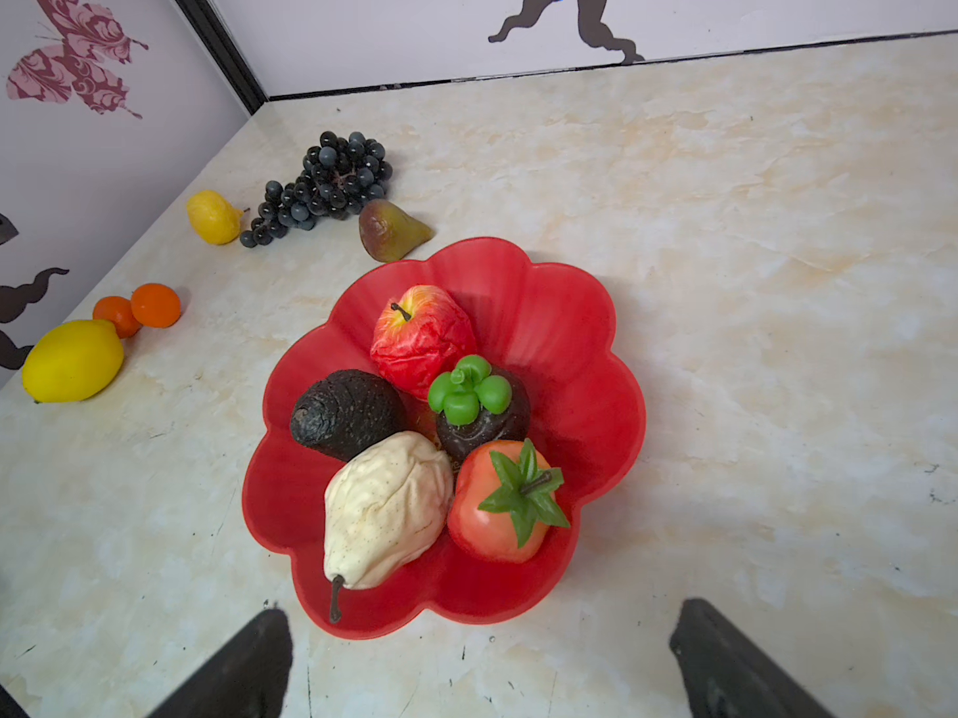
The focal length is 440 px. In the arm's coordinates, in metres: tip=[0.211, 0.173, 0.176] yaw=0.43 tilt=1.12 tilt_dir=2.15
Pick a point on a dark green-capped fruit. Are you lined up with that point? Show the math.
Dark green-capped fruit: at (480, 409)
Spot straight below the gripper: (580, 688)
Gap right in the image ~ -0.035 m
Gap up in the image ~ 0.124 m
Image right, in the arm's axes = (cos(yaw), sin(yaw)) = (cos(0.43), sin(0.43)) = (0.909, 0.417)
Image up, in the arm's axes = (-sin(yaw), cos(yaw)) = (-0.417, 0.909)
Move = gap right * image right + gap up * image up = -0.035 * (0.909, 0.417) + 0.124 * (-0.417, 0.909) = (-0.084, 0.098) m
Goal = tip + move = (0.211, 0.173) + (-0.084, 0.098) = (0.127, 0.271) m
Length of the move = sqrt((-0.084)**2 + 0.098**2) = 0.129 m
Lined up (within 0.02 m)? 0.129 >= 0.02, so no
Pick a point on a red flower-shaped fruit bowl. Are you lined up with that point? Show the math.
Red flower-shaped fruit bowl: at (572, 381)
Spot straight below the gripper: (580, 688)
Gap right in the image ~ 0.016 m
Gap up in the image ~ 0.153 m
Image right, in the arm's axes = (cos(yaw), sin(yaw)) = (cos(0.43), sin(0.43)) = (0.909, 0.417)
Image up, in the arm's axes = (-sin(yaw), cos(yaw)) = (-0.417, 0.909)
Move = gap right * image right + gap up * image up = 0.016 * (0.909, 0.417) + 0.153 * (-0.417, 0.909) = (-0.049, 0.146) m
Goal = tip + move = (0.211, 0.173) + (-0.049, 0.146) = (0.162, 0.319) m
Length of the move = sqrt((-0.049)**2 + 0.146**2) = 0.154 m
Lined up (within 0.02 m)? 0.154 >= 0.02, so no
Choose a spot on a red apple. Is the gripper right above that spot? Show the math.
Red apple: at (422, 337)
Spot straight below the gripper: (580, 688)
Gap right in the image ~ -0.070 m
Gap up in the image ~ 0.169 m
Image right, in the arm's axes = (cos(yaw), sin(yaw)) = (cos(0.43), sin(0.43)) = (0.909, 0.417)
Image up, in the arm's axes = (-sin(yaw), cos(yaw)) = (-0.417, 0.909)
Move = gap right * image right + gap up * image up = -0.070 * (0.909, 0.417) + 0.169 * (-0.417, 0.909) = (-0.134, 0.124) m
Goal = tip + move = (0.211, 0.173) + (-0.134, 0.124) = (0.077, 0.297) m
Length of the move = sqrt((-0.134)**2 + 0.124**2) = 0.183 m
Lined up (within 0.02 m)? 0.183 >= 0.02, so no
